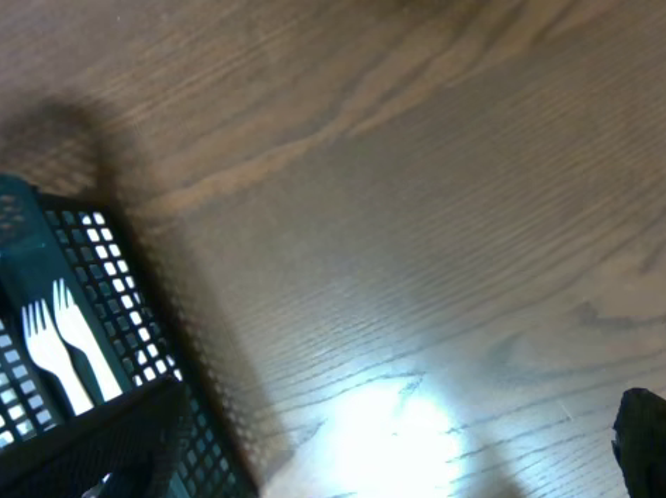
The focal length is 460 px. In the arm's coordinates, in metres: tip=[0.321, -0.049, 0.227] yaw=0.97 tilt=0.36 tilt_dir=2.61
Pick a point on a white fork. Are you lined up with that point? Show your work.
White fork: pixel (75, 331)
Spot straight below the gripper: (408, 276)
Gap right in the picture ~ -0.244 m
Gap up in the picture ~ -0.042 m
Picture right, in the arm's axes = (cos(yaw), sin(yaw)) = (cos(0.97), sin(0.97)) = (0.565, 0.825)
Picture up, in the arm's axes = (-sin(yaw), cos(yaw)) = (-0.825, 0.565)
Move = gap right * picture right + gap up * picture up = -0.244 * (0.565, 0.825) + (-0.042) * (-0.825, 0.565) = (-0.103, -0.225) m
New position = tip + move = (0.321, -0.049) + (-0.103, -0.225) = (0.218, -0.274) m
Length of the move = sqrt((-0.103)**2 + (-0.225)**2) = 0.247 m
Lined up (within 0.02 m)? 0.247 >= 0.02, so no
